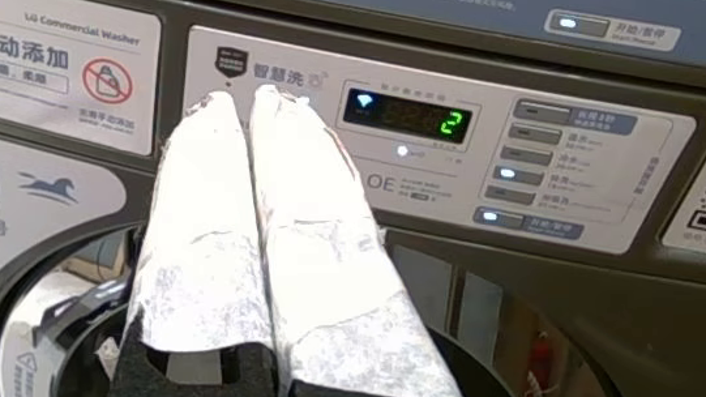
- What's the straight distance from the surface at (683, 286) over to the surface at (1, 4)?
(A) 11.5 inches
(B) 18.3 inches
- (B)
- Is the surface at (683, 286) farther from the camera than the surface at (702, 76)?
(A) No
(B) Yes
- (B)
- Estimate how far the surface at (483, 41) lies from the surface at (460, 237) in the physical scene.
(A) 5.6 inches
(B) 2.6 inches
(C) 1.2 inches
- (A)
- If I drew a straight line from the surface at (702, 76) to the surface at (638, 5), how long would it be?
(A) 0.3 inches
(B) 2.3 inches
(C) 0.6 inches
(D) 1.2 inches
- (B)
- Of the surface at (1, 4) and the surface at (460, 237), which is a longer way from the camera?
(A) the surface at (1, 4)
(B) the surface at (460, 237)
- (B)
